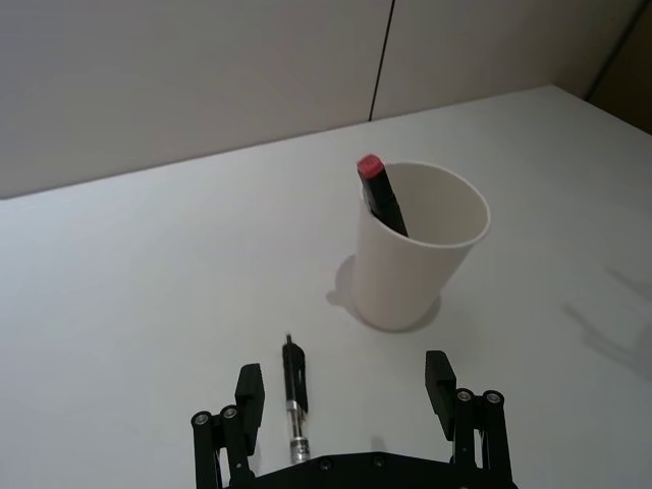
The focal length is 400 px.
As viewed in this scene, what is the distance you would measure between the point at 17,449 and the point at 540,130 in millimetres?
692

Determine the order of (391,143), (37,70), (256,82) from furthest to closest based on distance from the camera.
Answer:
(391,143), (256,82), (37,70)

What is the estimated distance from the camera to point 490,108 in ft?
2.087

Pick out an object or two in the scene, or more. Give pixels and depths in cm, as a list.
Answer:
- pen (295,401): 26.9 cm

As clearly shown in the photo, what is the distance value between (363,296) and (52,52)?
1.025 ft

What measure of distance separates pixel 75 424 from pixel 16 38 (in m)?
0.281

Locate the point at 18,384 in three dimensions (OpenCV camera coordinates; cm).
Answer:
(-20.0, 9.5, 25.8)

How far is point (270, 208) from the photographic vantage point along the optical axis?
405mm

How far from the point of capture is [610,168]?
553mm

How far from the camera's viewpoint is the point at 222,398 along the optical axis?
27.1cm

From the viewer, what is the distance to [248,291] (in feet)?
1.091

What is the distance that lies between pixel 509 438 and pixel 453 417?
16.4cm

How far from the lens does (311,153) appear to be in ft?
1.582

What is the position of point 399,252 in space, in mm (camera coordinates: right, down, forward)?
(44, 8, 248)

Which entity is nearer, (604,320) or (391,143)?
(604,320)

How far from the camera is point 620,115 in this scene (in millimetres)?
769

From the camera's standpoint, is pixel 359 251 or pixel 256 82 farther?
pixel 256 82

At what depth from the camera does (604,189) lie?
0.512 meters
